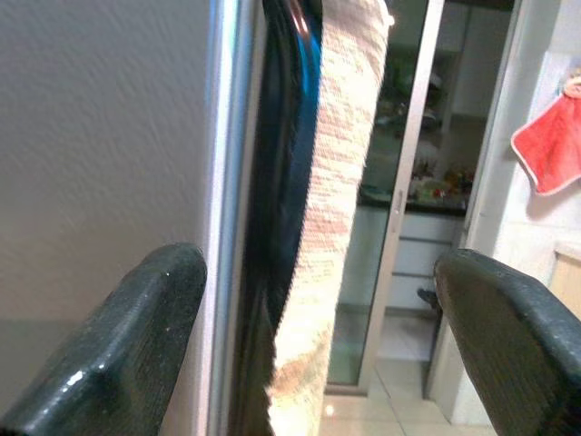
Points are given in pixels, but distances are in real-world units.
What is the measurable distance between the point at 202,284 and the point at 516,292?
2.93 inches

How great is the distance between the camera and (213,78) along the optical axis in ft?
0.34

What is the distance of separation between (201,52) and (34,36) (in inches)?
1.70

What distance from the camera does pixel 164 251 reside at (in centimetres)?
8.8

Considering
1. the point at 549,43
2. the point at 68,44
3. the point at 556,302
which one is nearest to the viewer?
the point at 556,302

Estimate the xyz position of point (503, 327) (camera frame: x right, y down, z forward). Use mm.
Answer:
(41, 21, 72)

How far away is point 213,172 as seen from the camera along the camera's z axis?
0.361 ft

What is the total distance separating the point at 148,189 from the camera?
0.11 metres

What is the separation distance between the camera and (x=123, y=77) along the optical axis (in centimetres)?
10.3

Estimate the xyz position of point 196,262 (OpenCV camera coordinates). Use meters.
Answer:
(-0.024, 0.011, 0.093)

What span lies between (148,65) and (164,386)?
8.3 cm

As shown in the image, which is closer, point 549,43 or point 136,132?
point 136,132

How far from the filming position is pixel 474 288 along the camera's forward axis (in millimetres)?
82

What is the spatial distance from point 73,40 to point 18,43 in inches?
0.54

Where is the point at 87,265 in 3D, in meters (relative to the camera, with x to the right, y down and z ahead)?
(-0.063, 0.015, 0.115)

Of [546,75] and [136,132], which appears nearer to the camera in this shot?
[136,132]

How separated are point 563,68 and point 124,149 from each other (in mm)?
1343

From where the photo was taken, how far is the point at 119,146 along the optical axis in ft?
0.35

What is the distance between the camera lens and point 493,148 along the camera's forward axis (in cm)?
123.1

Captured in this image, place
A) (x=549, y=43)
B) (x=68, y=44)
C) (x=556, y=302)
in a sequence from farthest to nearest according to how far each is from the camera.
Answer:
(x=549, y=43)
(x=68, y=44)
(x=556, y=302)

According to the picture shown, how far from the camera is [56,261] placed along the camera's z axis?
0.11 m

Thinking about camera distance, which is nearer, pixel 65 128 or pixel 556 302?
pixel 556 302

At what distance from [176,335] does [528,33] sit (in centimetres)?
140.8
